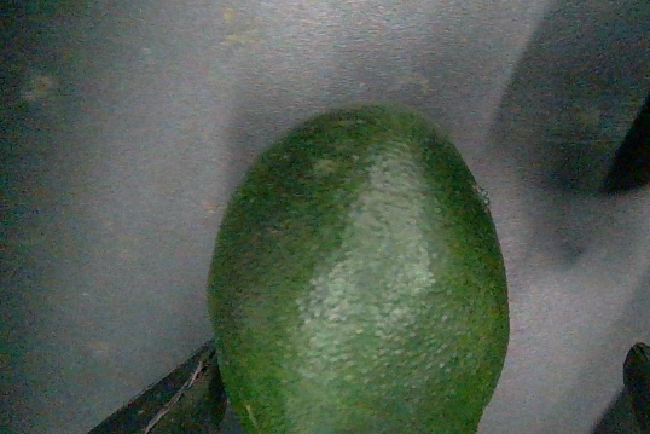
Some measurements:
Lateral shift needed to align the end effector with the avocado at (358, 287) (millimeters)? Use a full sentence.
The off-center distance of the avocado at (358, 287) from the gripper centerline is 12 mm to the left.
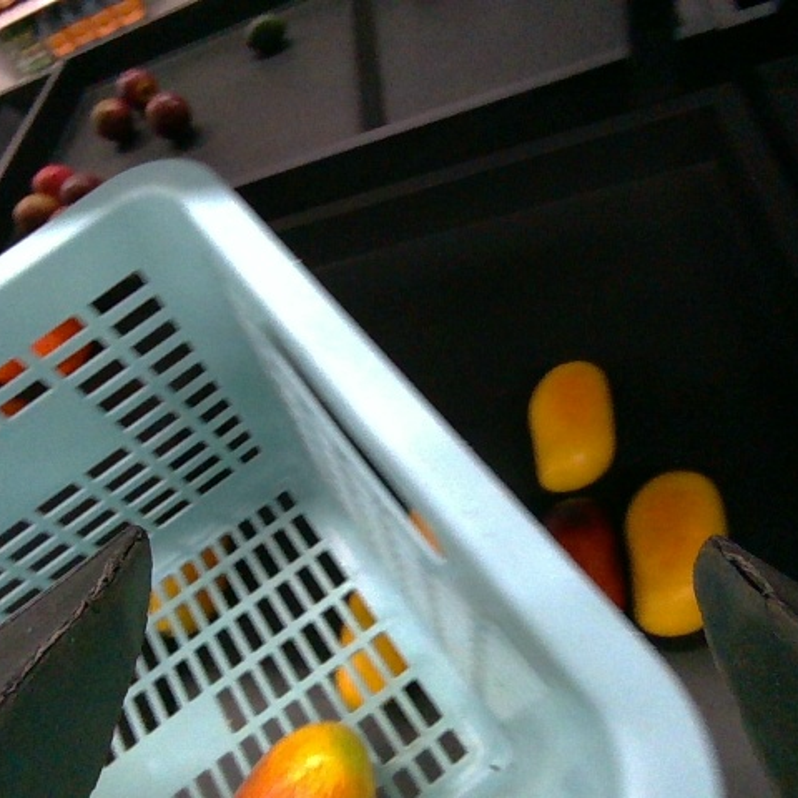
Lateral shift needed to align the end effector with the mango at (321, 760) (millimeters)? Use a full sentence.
The off-center distance of the mango at (321, 760) from the gripper centerline is 29 mm to the left.
